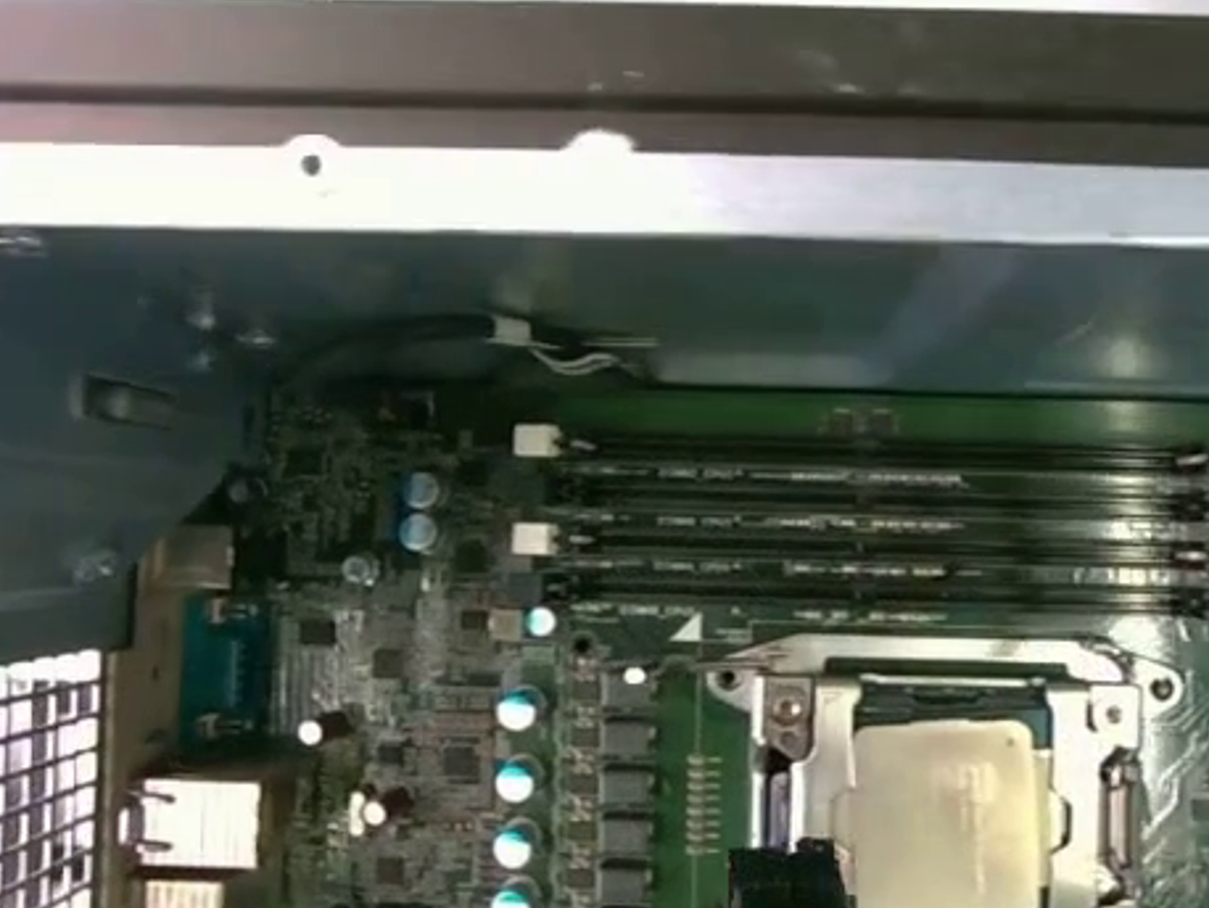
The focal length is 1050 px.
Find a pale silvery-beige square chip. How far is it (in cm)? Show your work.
Pixel: (943, 827)
Edges: (835, 826), (1049, 826)
Size in pixels = 1049 − 835 = 214 px
Physical size ≈ 4.5 cm
Distance = focal length × physical size / size in pixels = 1050 × 4.5 / 214 = 22.1 cm
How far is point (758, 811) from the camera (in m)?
0.220
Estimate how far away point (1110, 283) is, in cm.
13.9
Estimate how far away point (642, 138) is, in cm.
8.3
